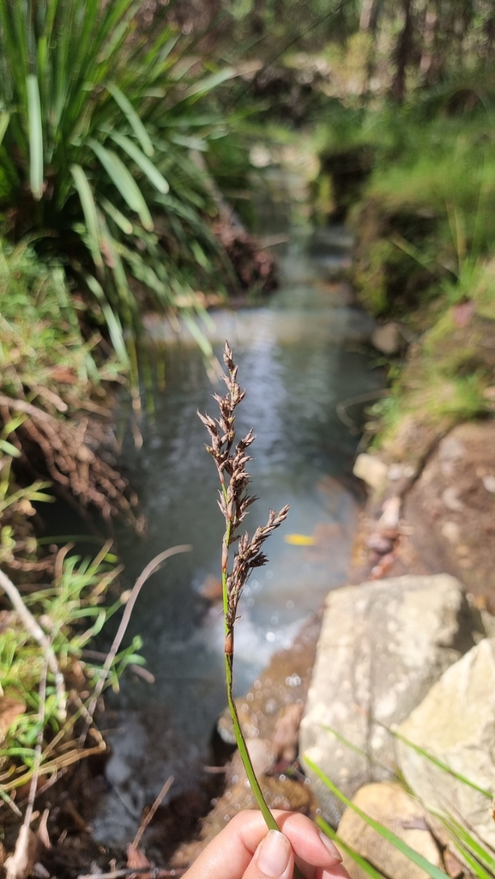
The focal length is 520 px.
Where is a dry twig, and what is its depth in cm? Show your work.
Location: (126, 622)
Edge pixels: (80, 742), (172, 547)
Size in the image = √((172 - 80)² + (742 - 547)²) = 216 px
True size ≈ 33.5 cm
Depth = focal length · true size / size in the image = 520 · 33.5 / 216 = 80.6 cm
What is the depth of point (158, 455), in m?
1.057
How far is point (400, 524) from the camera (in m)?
0.939
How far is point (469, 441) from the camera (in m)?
0.952
